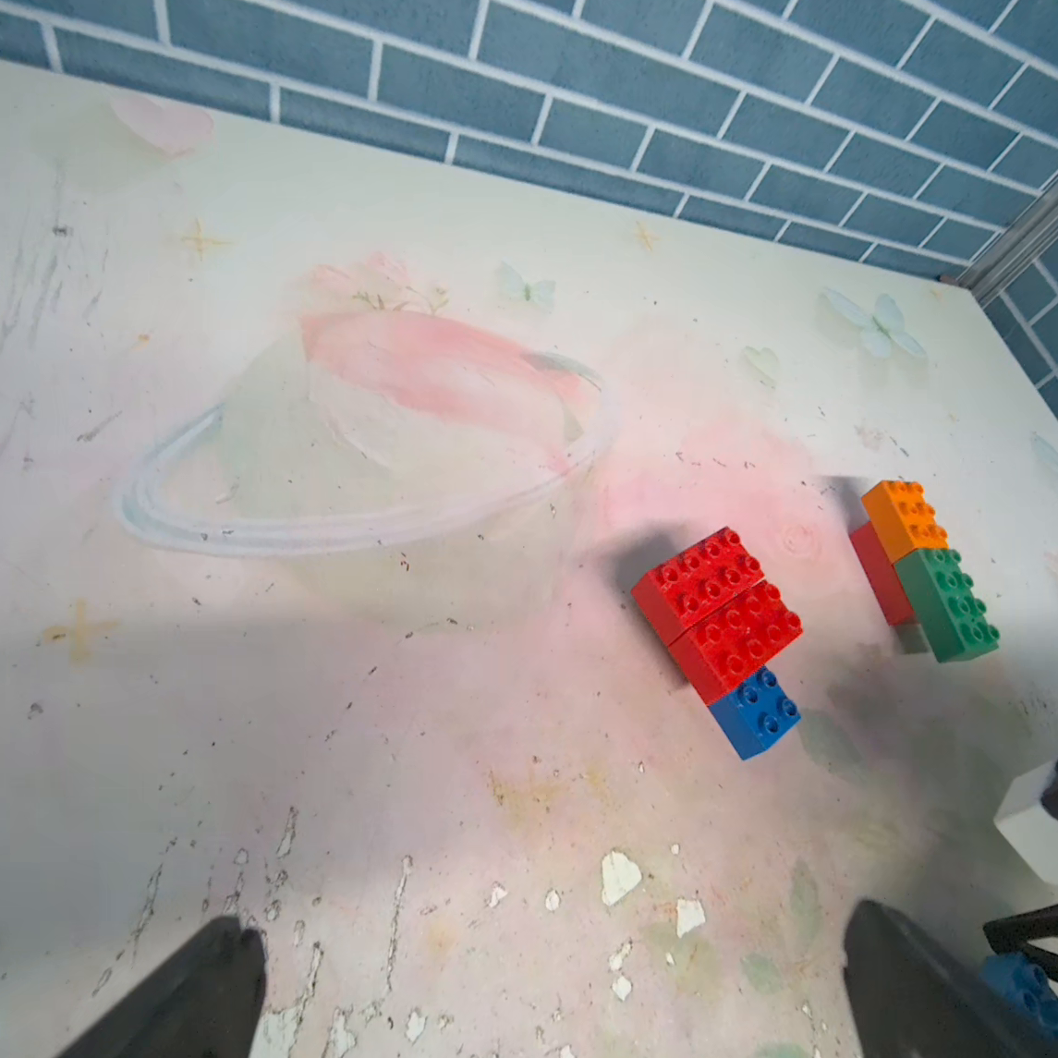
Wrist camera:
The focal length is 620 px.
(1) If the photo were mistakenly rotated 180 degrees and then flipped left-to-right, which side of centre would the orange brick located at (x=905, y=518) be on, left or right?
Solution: Right.
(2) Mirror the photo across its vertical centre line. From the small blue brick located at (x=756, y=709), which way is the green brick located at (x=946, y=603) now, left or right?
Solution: Left.
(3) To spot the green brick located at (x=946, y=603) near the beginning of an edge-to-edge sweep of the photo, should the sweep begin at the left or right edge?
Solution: Right.
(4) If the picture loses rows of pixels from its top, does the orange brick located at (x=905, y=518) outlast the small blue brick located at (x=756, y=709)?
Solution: No.
